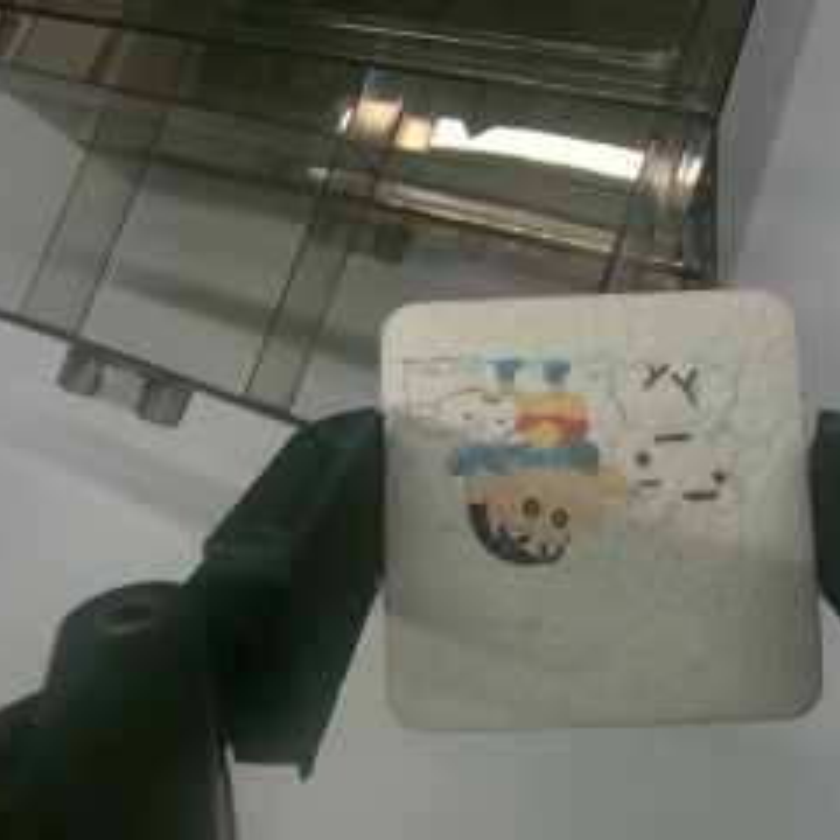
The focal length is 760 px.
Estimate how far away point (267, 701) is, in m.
0.066
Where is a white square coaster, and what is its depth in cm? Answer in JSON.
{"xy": [603, 575], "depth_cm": 8.5}
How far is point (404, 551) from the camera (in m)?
0.087
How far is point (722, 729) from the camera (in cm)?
20.5
